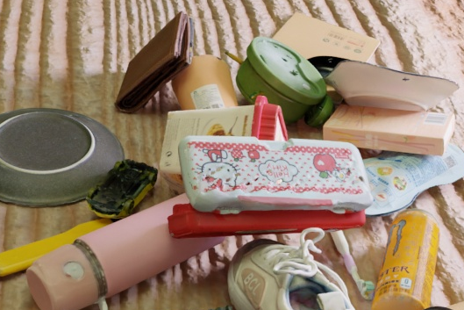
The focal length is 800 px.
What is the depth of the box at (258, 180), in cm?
80.9
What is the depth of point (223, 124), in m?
0.841
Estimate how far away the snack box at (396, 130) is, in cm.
104.0
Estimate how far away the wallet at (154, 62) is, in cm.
102.6
